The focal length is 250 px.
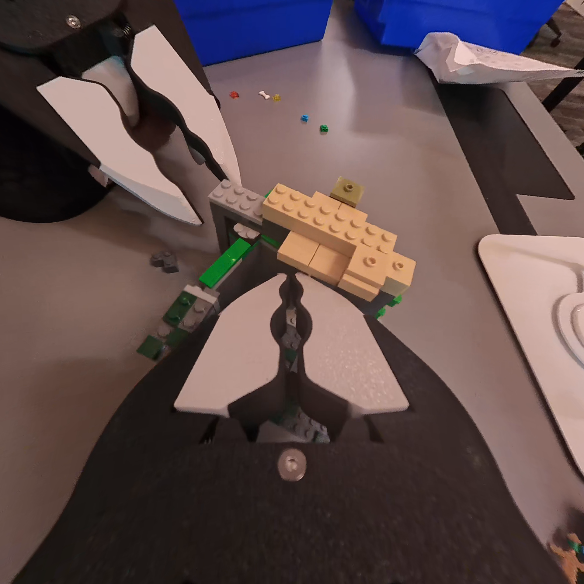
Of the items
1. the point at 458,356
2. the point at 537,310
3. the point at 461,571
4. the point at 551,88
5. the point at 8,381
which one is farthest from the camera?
the point at 551,88

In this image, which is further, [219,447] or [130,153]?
[130,153]

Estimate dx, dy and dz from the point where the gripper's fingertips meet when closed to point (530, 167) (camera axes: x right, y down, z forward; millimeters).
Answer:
(322, -160, 187)

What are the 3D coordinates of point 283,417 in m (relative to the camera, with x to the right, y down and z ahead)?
(-0.005, 0.076, 0.149)

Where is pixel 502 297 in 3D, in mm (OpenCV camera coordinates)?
(194, 5, 226)

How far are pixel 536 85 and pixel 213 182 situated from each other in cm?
333.3

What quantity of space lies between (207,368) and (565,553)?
0.242 meters

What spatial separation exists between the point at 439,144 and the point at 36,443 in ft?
1.586

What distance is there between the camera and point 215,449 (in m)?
0.052

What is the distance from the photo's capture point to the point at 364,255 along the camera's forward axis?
0.106 m

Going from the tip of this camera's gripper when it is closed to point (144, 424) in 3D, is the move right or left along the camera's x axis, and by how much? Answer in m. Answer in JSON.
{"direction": "left", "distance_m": 0.036}

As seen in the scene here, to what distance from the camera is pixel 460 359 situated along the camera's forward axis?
199 millimetres

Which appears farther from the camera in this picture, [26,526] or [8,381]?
[8,381]

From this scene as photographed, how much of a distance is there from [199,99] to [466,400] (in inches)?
10.72

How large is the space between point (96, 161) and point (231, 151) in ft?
0.238

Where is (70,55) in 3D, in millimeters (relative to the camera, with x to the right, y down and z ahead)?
(-114, -121, 126)

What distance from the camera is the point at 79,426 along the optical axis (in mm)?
148

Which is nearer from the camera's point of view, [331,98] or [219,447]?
[219,447]

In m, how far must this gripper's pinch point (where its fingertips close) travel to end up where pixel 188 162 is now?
0.199

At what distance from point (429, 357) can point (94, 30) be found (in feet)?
0.951

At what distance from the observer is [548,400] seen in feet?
0.623

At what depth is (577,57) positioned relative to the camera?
8.485 feet

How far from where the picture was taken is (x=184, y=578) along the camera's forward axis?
3.7 centimetres

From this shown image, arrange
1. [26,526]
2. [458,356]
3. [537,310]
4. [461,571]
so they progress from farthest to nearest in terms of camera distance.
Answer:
1. [537,310]
2. [458,356]
3. [26,526]
4. [461,571]

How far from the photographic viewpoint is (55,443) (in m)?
0.143

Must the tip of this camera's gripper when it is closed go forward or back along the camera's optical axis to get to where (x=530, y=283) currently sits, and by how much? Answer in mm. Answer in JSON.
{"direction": "forward", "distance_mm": 94}

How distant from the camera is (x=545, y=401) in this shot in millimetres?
193
